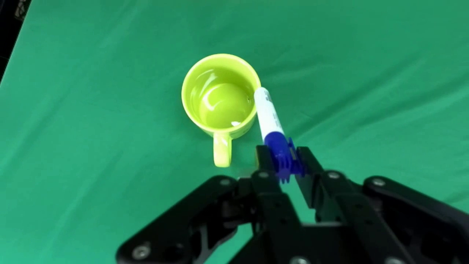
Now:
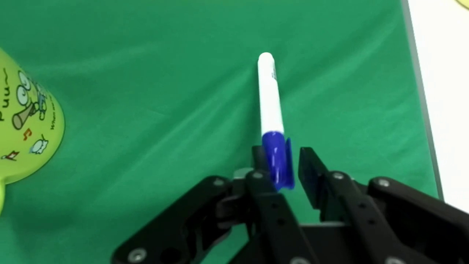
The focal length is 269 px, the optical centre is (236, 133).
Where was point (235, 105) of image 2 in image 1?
[354, 118]
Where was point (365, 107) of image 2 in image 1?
[445, 135]
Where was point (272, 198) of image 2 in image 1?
on the gripper
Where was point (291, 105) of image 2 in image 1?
[391, 125]
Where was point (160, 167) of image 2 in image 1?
hidden
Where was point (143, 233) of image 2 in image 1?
on the gripper
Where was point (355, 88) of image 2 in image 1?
[441, 120]
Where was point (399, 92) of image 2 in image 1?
out of view
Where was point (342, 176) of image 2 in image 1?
on the gripper
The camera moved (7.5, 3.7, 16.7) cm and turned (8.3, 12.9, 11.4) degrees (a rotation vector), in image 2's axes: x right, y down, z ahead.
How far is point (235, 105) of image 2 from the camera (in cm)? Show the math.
Same point in image 1: (354, 118)
Lens distortion: small
Corrected for the turn = (354, 118) rotated by (-8.3, -12.9, -11.4) degrees = (286, 141)
Parallax in x = 286 − 235 = 51 px
Pixels from centre = 286 − 236 = 50 px
Depth = (focal length × move right − pixels from centre × move ahead) ÷ parallax = (269 × 7.5 − 50 × 16.7) ÷ 51 = (2017.5 − 835) ÷ 51 = 1182.5 ÷ 51 = 23.2 cm
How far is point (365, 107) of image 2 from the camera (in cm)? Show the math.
Same point in image 1: (445, 135)
Lens distortion: small
Corrected for the turn = (445, 135) rotated by (-8.3, -12.9, -11.4) degrees = (362, 141)
Parallax in y = 141 − 107 = 34 px
Pixels from centre = 141 − 133 = 8 px
Depth = (focal length × move down − pixels from centre × move ahead) ÷ parallax = (269 × 3.7 − 8 × 16.7) ÷ 34 = (995.3 − 133.6) ÷ 34 = 861.7 ÷ 34 = 25.3 cm
